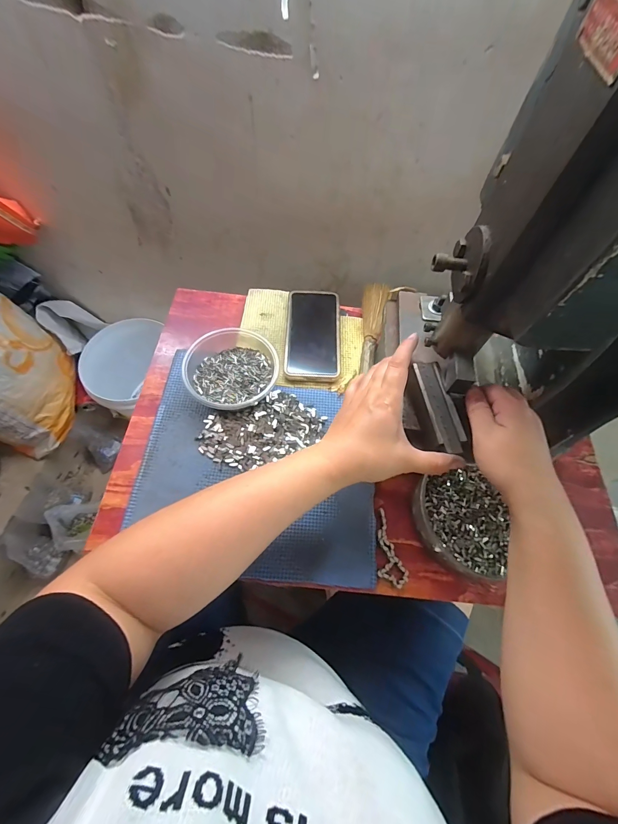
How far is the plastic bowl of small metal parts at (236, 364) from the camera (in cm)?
42.6
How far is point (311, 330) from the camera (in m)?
0.48
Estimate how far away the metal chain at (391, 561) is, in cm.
37.2
